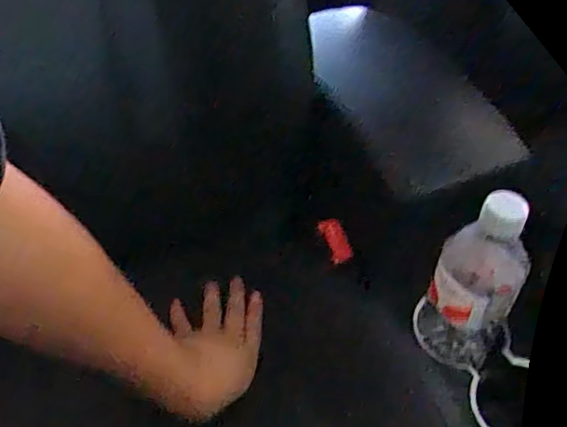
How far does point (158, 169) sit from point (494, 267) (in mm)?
356

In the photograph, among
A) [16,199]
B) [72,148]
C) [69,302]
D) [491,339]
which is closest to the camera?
[16,199]

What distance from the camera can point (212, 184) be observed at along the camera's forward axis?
2.092 ft

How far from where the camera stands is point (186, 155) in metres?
0.632

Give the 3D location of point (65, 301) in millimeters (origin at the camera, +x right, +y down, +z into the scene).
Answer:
(-116, 47, 313)

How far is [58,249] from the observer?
299 millimetres

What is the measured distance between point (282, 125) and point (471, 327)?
0.272 m

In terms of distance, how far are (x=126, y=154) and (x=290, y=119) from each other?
18.1 cm

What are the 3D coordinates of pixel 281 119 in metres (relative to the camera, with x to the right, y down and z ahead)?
(-0.002, -0.097, 0.609)

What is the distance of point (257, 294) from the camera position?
1.914 feet

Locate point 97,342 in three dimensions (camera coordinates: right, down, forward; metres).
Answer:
(-0.106, 0.073, 0.333)

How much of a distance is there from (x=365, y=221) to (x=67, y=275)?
1.272ft

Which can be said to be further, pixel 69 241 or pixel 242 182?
pixel 242 182

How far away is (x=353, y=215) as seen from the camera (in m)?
0.637

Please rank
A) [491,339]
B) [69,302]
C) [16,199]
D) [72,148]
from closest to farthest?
[16,199]
[69,302]
[491,339]
[72,148]

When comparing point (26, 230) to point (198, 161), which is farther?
point (198, 161)

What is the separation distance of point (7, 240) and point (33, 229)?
1.2 cm

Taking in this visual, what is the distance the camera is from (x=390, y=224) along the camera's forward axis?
2.060 feet

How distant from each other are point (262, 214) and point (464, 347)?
0.248 m

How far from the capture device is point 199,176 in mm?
636

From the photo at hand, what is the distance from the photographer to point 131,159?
0.636m

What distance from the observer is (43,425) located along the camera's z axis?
15.98 inches

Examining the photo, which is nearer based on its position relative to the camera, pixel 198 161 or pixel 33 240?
pixel 33 240
